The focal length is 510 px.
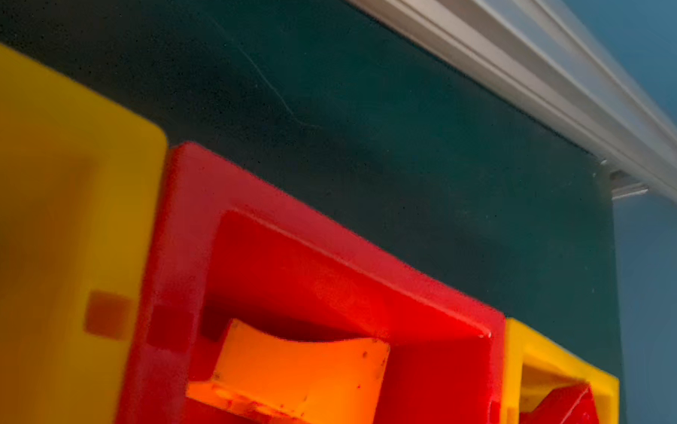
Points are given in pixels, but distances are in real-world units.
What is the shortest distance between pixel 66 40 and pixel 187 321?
0.368ft

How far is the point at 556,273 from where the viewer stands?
0.370 meters

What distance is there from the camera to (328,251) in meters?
0.129

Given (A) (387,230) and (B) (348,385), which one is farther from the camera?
(A) (387,230)

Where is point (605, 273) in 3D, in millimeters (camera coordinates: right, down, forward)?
(251, 51, 434)

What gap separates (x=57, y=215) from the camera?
4.42 inches

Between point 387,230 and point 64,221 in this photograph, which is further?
point 387,230

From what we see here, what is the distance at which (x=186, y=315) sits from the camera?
0.103m

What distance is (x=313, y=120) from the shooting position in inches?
9.45

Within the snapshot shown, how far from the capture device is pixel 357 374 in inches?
7.10

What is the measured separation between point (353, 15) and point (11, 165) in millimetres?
189

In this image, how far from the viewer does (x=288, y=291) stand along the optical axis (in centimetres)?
15.6

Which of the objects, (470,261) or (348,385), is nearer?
(348,385)

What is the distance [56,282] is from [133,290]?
12 mm

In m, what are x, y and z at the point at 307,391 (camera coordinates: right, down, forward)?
(-0.010, 0.056, 0.168)

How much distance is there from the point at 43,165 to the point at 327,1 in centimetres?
17.7

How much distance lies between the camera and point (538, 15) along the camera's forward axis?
0.687ft
